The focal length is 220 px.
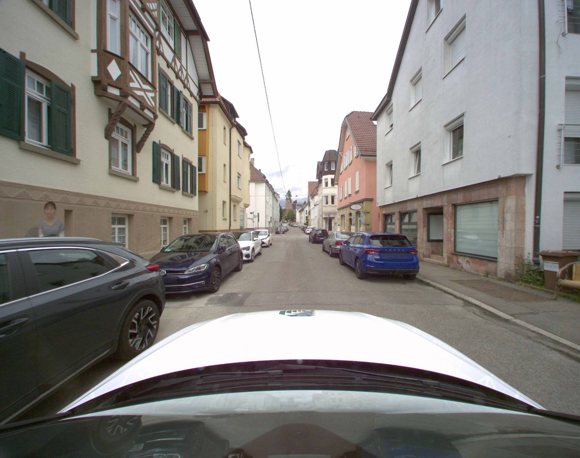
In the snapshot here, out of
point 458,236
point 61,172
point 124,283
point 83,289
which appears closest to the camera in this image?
point 83,289

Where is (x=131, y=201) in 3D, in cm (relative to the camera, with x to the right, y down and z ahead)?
(-566, -90, 753)

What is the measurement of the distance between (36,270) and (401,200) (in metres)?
12.4

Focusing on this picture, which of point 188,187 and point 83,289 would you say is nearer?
point 83,289

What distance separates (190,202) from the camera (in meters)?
11.9

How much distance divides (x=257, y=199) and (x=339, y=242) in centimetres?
3221

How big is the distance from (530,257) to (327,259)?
6865mm

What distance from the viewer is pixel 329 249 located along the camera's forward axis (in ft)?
41.1

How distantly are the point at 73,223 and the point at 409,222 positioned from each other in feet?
41.6

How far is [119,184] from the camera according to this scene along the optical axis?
23.2 feet

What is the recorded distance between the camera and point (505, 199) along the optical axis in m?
5.92

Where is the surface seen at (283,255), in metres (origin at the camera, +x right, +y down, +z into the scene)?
(-0.61, 1.56, 12.10)

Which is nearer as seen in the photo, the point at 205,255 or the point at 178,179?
the point at 205,255

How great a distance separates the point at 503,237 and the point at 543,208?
107 centimetres

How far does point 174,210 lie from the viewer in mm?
10338

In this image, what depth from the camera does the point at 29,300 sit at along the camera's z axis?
164 cm

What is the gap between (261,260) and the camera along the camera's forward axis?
33.9 ft

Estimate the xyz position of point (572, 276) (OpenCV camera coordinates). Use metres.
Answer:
(5.91, 1.03, 4.61)

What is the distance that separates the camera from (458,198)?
7578 millimetres

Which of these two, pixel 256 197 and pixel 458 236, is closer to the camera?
pixel 458 236

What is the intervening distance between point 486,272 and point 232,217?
17.7 meters

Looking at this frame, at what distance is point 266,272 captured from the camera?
24.7 feet

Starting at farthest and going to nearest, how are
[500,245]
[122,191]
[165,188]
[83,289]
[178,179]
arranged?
[178,179] > [165,188] > [122,191] > [500,245] > [83,289]
